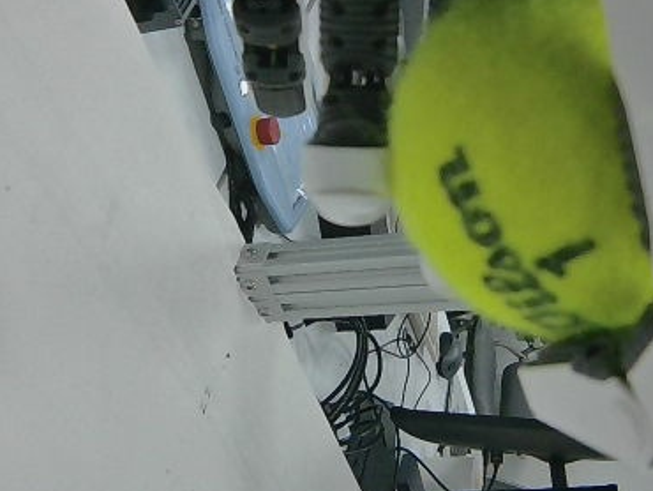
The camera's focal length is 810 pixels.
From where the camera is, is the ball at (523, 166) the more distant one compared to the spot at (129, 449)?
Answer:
no
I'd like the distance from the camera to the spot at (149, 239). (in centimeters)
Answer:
around 51.9 cm
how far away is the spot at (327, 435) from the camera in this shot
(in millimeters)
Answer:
around 765 mm
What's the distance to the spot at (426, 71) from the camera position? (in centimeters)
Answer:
around 11.0 cm
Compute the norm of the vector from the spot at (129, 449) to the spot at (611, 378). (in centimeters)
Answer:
around 42.5 cm
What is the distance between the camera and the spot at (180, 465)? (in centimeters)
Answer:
around 54.5 cm
